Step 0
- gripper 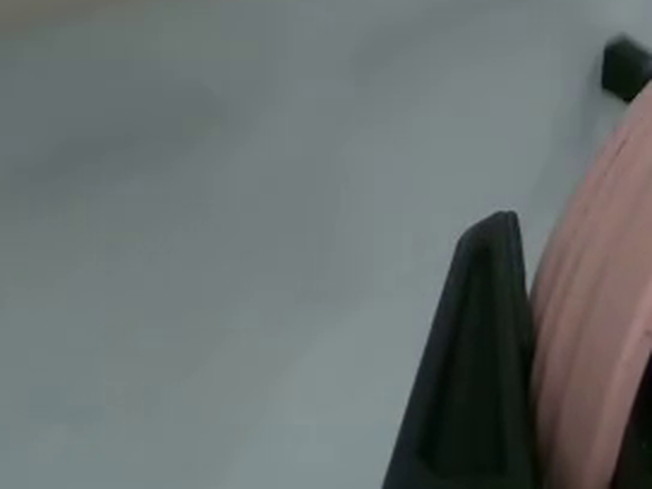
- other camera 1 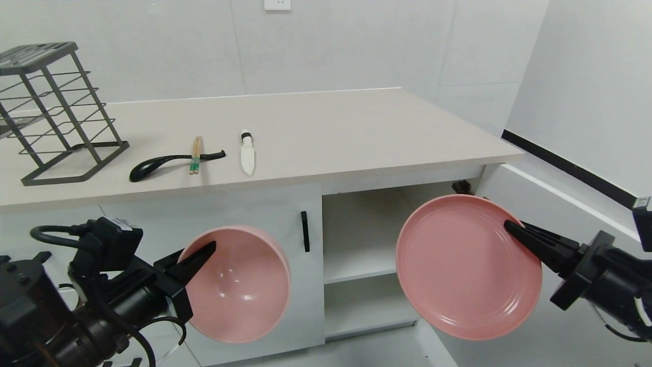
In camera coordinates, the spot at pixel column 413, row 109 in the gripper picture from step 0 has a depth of 0.272 meters.
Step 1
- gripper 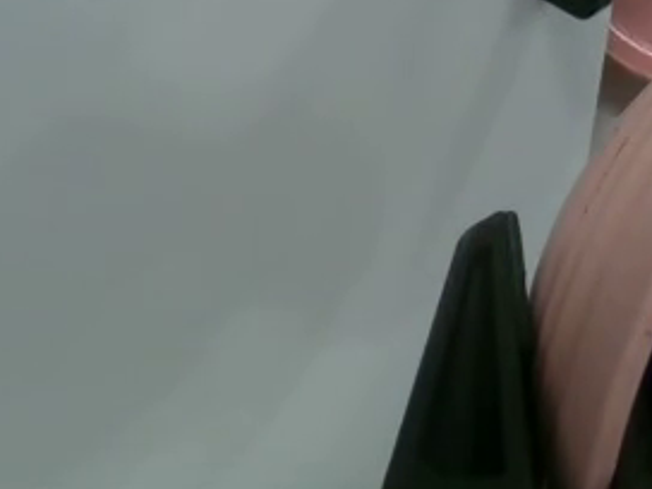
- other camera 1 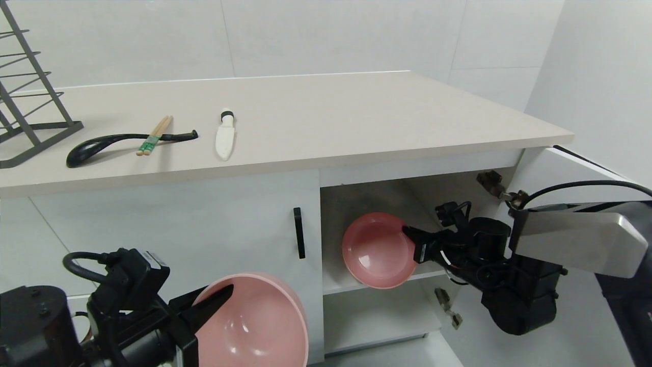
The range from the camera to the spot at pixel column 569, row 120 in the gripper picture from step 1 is 0.305 meters.
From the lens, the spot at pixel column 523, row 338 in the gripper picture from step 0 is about 0.089 meters away.
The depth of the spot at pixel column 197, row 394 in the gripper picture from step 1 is 0.258 meters.
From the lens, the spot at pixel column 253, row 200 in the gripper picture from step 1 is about 0.222 meters away.
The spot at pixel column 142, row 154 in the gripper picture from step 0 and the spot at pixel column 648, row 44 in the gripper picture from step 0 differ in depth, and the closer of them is the spot at pixel column 142, row 154 in the gripper picture from step 0.
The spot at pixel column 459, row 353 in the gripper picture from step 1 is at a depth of 0.089 meters.
